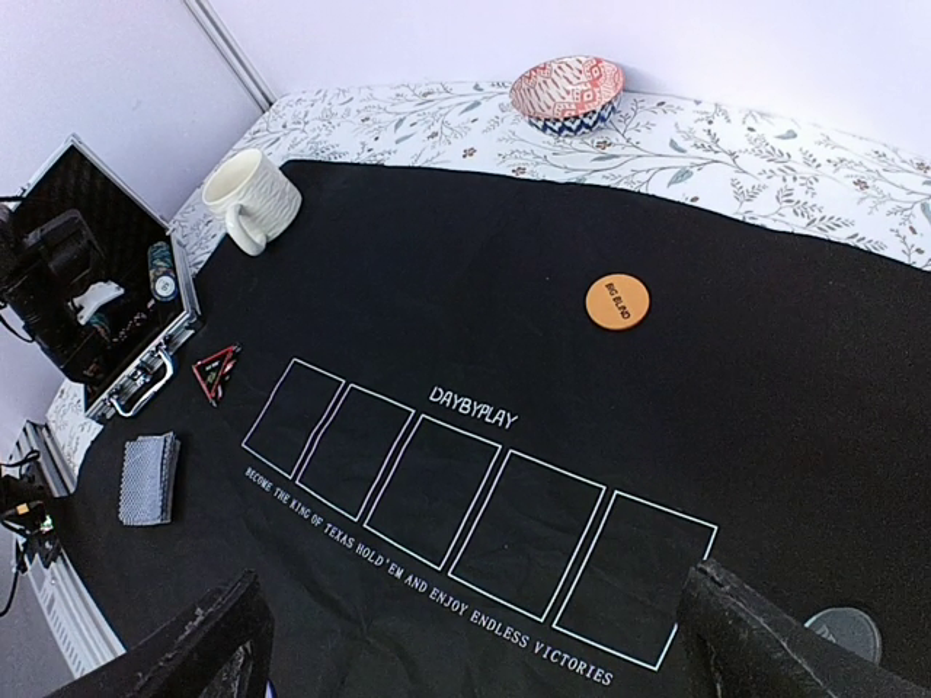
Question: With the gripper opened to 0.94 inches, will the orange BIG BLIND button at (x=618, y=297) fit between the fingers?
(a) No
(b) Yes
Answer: (a)

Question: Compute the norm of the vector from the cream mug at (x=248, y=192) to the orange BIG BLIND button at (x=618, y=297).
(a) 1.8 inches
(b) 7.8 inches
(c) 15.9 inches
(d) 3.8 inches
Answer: (c)

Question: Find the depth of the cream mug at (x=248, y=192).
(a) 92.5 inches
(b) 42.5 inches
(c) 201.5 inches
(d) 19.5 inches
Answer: (d)

